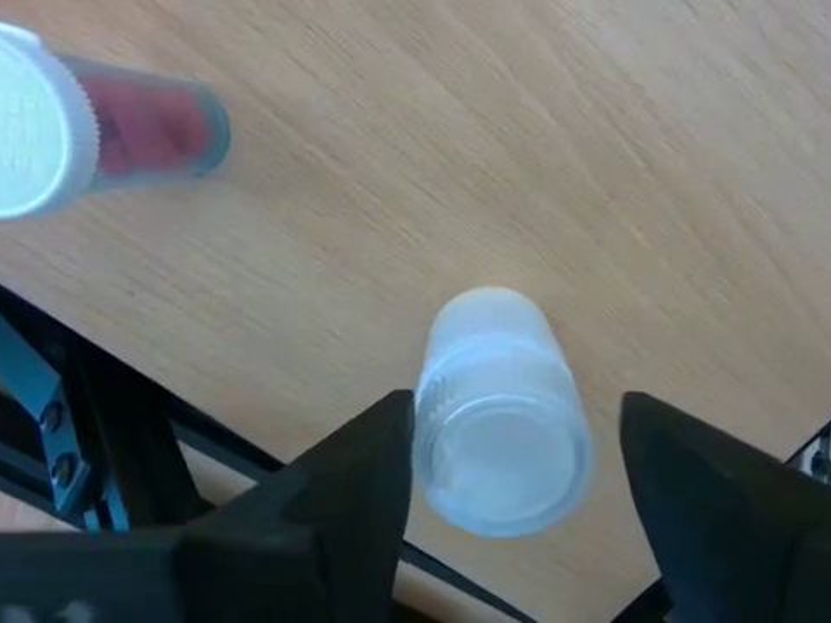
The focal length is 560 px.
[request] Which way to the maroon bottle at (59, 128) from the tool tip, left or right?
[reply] left
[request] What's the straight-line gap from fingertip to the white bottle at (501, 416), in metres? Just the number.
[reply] 0.017
